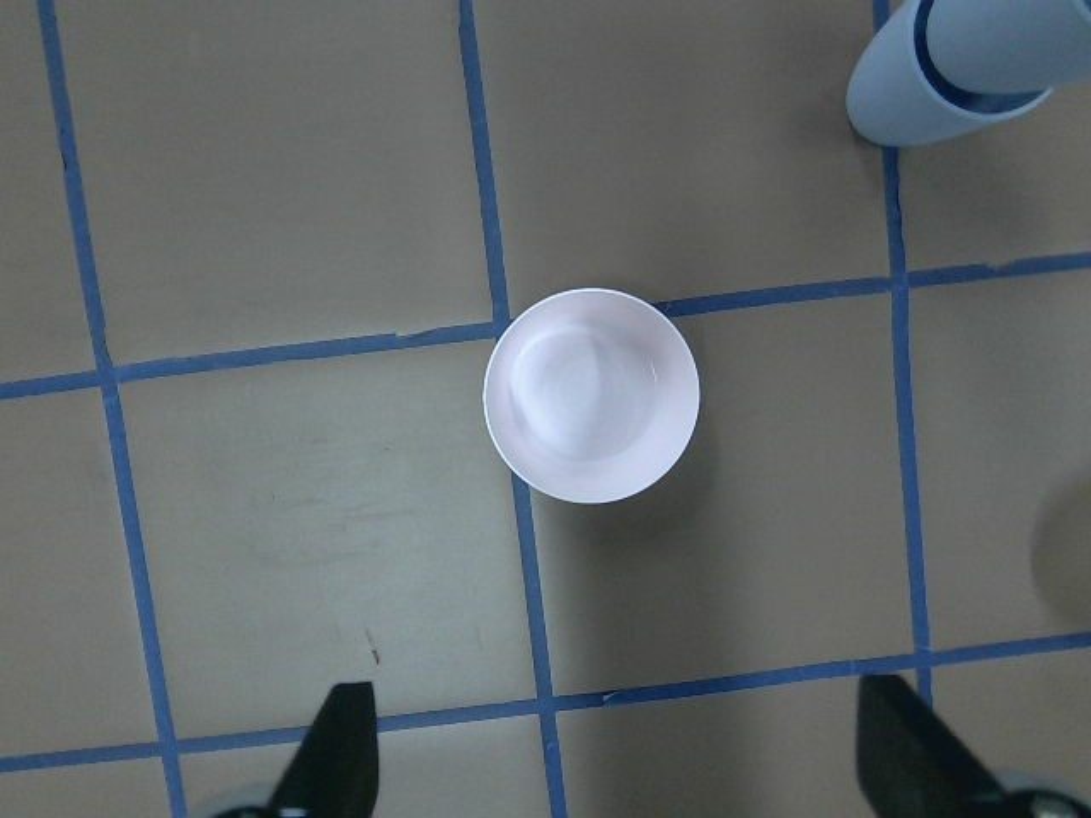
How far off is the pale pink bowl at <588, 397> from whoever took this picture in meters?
0.480
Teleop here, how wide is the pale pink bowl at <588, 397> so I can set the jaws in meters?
0.121
